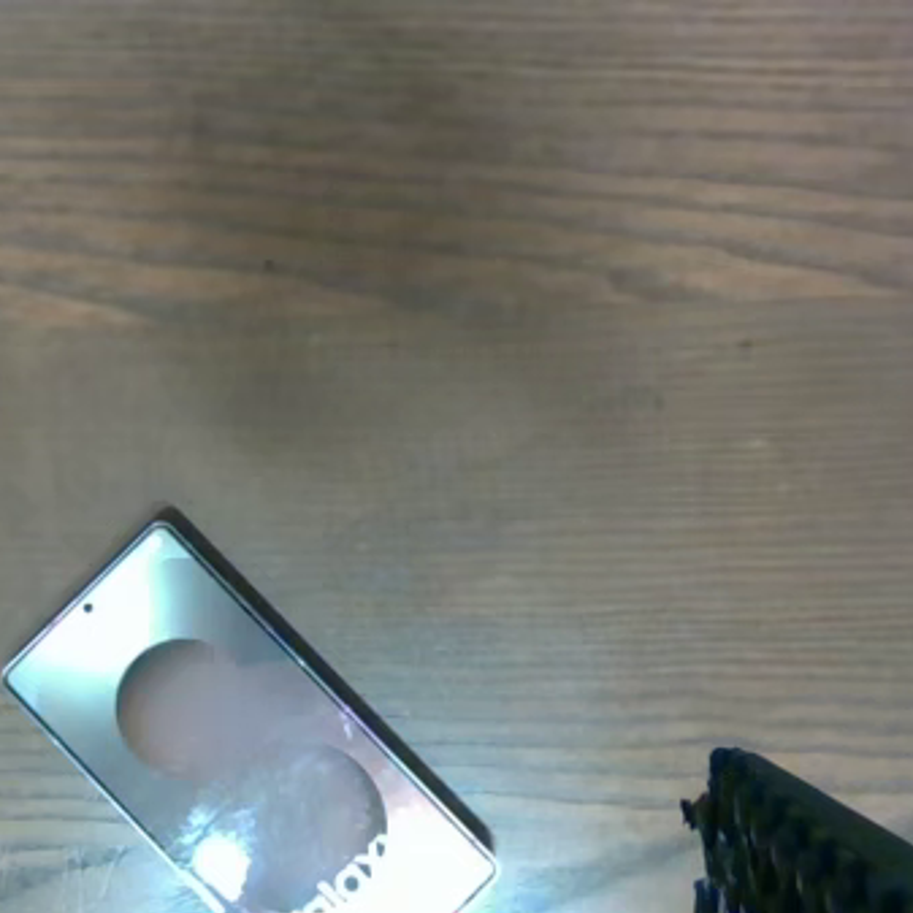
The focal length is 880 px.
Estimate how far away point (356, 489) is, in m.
0.31
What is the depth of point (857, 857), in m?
0.07
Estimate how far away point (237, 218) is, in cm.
31.6
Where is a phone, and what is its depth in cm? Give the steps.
Pixel: (199, 713)
Opposite edges: (165, 858), (345, 686)
Size in the image = √((345 - 165)² + (858 - 686)²) = 249 px
Physical size ≈ 8.3 cm
Depth = focal length × physical size / size in the image = 880 × 8.3 / 249 = 29.3 cm
